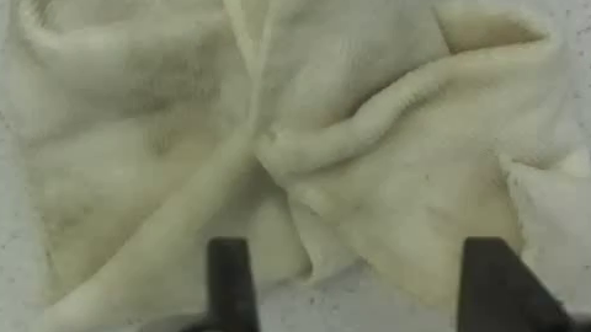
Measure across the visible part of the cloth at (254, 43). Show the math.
True size ≈ 16.7 cm
Edges: (8, 60), (548, 23)
Size in the image = √((548 - 8)² + (60 - 23)²) = 541 px
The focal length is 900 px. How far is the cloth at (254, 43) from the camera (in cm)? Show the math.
Depth = focal length × true size / size in the image = 900 × 16.7 / 541 = 27.8 cm
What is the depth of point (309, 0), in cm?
24.1
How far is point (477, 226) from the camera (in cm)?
29.0
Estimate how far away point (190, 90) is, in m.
0.288
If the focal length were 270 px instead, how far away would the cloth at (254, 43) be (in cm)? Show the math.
Depth = focal length × true size / size in the image = 270 × 16.7 / 541 = 8.3 cm
